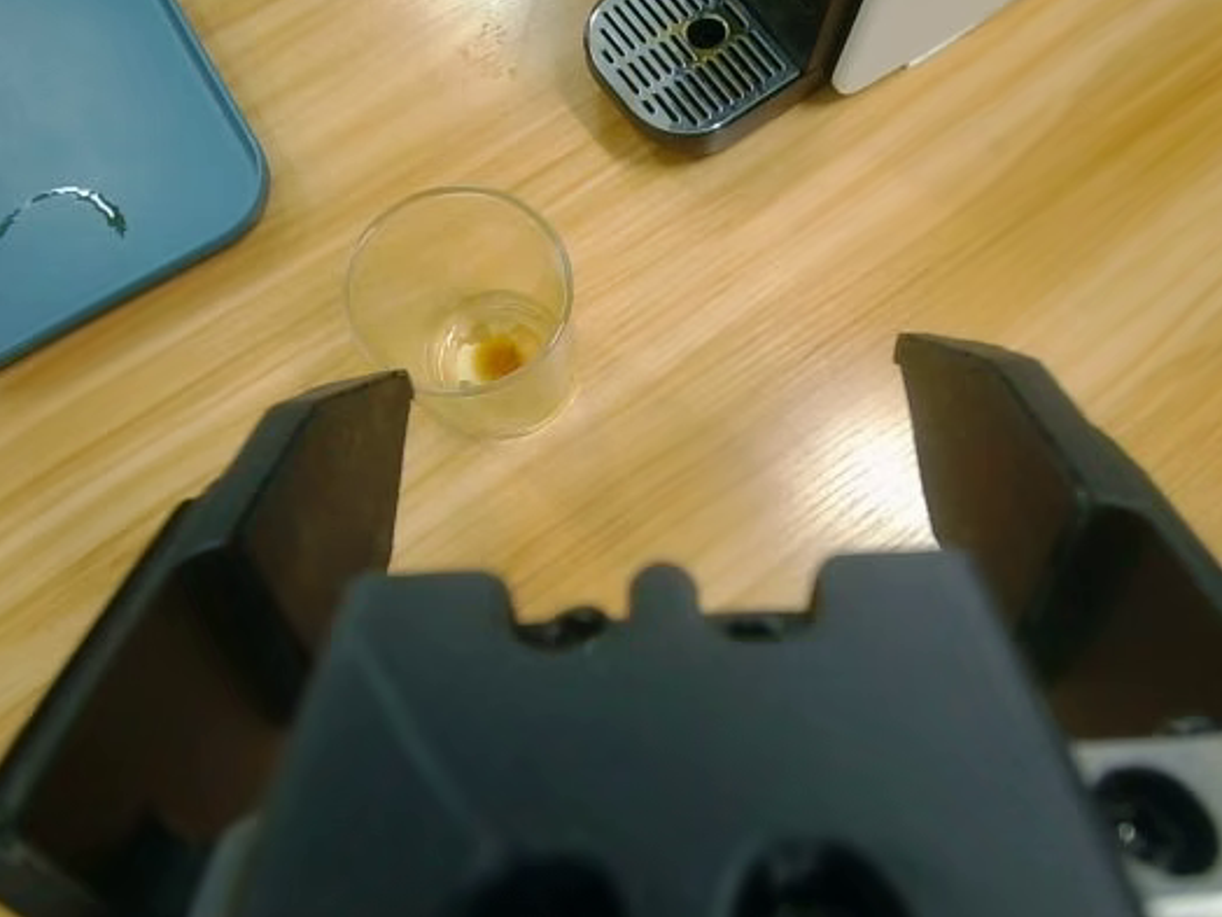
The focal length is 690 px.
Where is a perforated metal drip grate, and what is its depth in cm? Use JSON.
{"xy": [679, 47], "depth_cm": 30.9}
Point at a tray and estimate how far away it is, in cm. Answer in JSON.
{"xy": [73, 157], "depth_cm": 30.8}
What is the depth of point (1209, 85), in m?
0.35
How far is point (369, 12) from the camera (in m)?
0.33
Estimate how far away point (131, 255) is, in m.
0.30
